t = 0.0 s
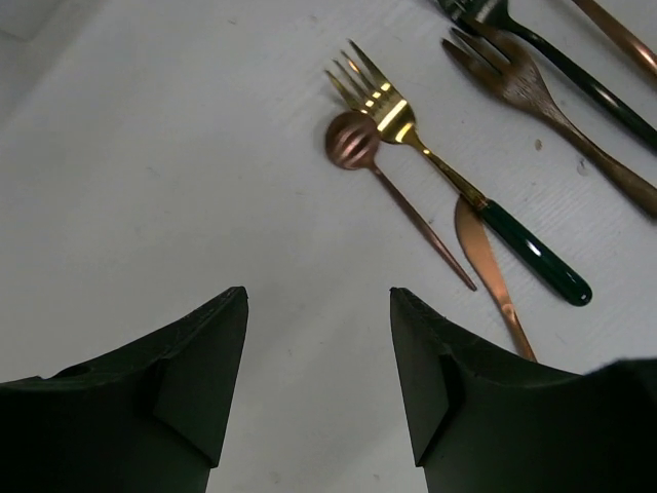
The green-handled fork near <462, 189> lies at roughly 21.6 cm from the camera.
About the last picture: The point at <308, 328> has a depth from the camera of 23.4 cm.
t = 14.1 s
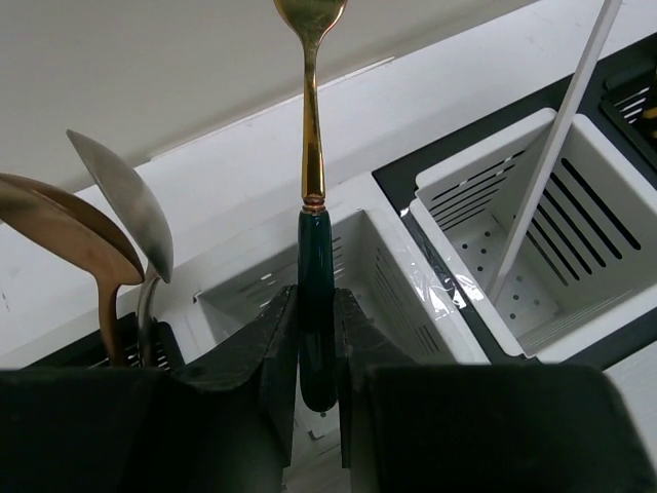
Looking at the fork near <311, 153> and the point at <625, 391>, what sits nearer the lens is the fork near <311, 153>.
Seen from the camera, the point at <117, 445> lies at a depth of 3.1 cm.
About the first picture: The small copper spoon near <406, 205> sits 21.9 cm from the camera.
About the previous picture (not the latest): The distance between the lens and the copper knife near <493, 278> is 22.8 cm.
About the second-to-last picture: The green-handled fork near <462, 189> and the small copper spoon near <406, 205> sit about 3.1 cm from each other.
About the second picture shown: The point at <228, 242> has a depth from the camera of 15.9 cm.
